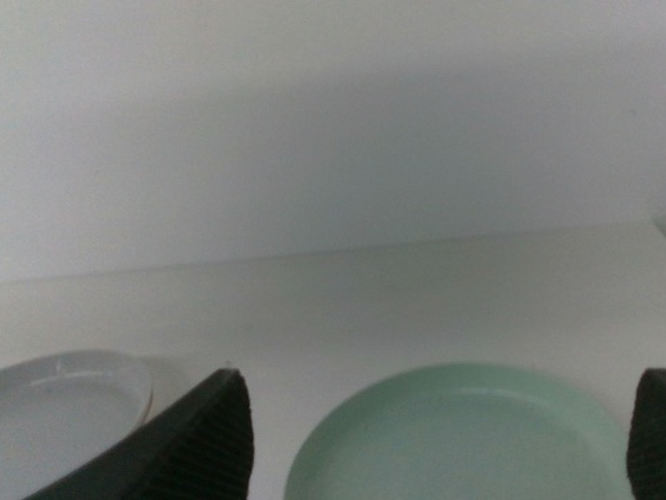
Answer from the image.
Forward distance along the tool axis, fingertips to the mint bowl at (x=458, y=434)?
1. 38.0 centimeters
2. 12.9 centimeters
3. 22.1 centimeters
3
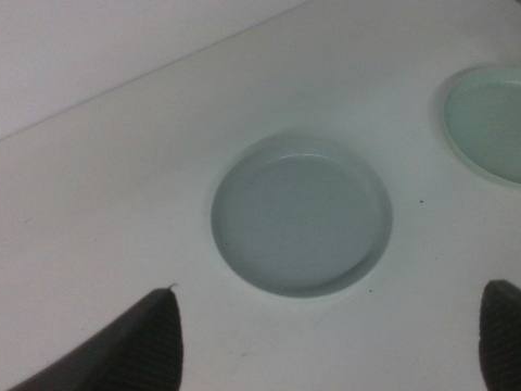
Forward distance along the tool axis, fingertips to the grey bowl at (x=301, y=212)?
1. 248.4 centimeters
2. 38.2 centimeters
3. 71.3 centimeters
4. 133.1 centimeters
2
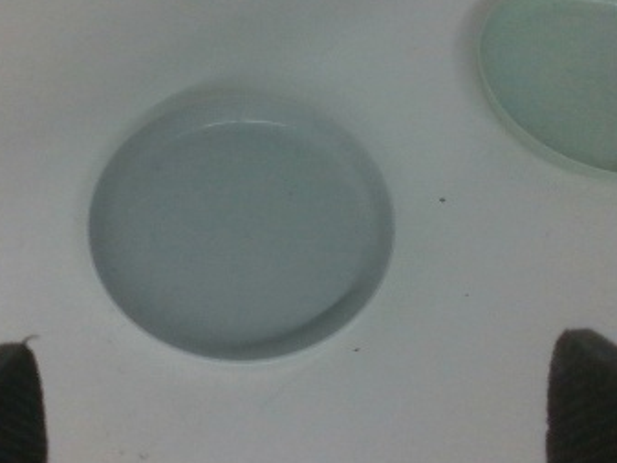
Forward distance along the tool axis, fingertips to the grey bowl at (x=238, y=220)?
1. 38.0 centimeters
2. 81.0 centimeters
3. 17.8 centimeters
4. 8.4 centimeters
1
